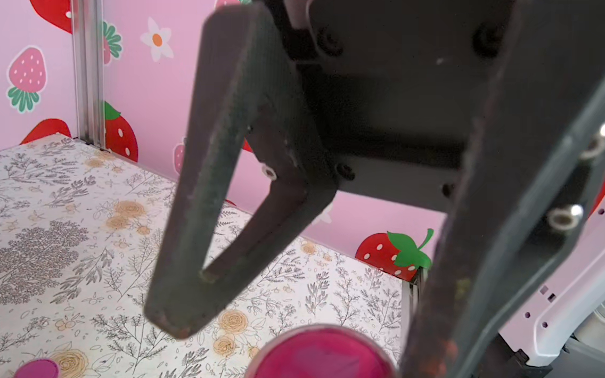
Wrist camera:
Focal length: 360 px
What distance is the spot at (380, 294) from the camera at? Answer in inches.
It's 23.0 inches away.
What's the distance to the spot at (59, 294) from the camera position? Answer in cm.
About 43.5 centimeters.
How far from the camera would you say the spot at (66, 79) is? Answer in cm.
Roughly 70.2 centimeters.
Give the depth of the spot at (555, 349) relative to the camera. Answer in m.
0.323 meters.
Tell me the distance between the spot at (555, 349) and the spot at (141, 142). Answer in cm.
Close to 75.7 centimeters.
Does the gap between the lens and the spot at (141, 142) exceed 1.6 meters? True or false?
false
